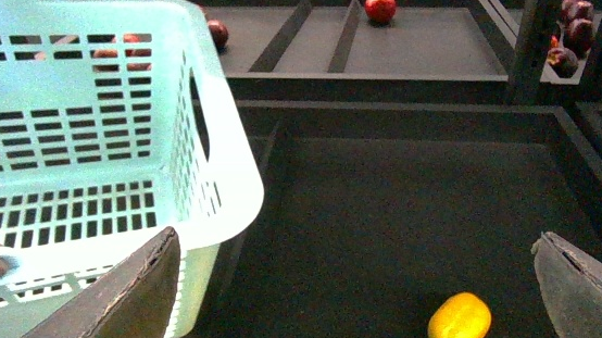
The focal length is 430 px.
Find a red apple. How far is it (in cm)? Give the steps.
Location: (381, 5)
Endpoints: (364, 8), (396, 8)
Span in the image = 396 - 364 = 32 px
Physical span ≈ 9.7 cm
Depth = focal length × physical span / span in the image = 430 × 9.7 / 32 = 130.3 cm
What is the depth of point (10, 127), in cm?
43.3
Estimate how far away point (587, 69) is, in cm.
82.3
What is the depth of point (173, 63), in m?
0.419
